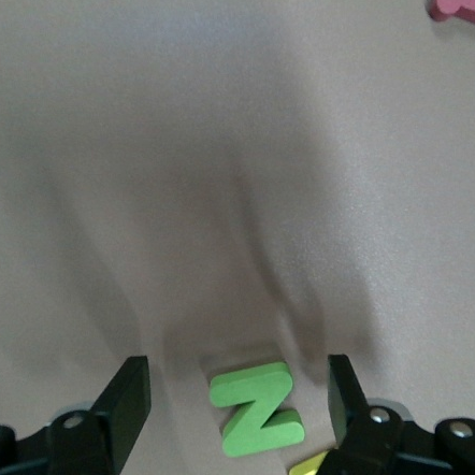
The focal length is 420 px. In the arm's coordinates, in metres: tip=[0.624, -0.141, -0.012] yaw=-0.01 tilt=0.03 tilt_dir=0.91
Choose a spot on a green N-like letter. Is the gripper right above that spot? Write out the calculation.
Green N-like letter: pixel (257, 429)
Spot straight below the gripper: (238, 370)
Offset right in the image: about 0.007 m
Offset up in the image: about -0.017 m
Image right, in the arm's axes = (cos(yaw), sin(yaw)) = (cos(-0.01), sin(-0.01)) = (1.000, -0.010)
Image up, in the arm's axes = (-sin(yaw), cos(yaw)) = (0.010, 1.000)
Move = offset right * image right + offset up * image up = 0.007 * (1.000, -0.010) + (-0.017) * (0.010, 1.000) = (0.007, -0.017) m
New position = tip + move = (0.624, -0.141) + (0.007, -0.017) = (0.631, -0.158) m
Length of the move = sqrt(0.007^2 + (-0.017)^2) = 0.018 m
Lined up (within 0.02 m)? 0.018 < 0.02, so yes
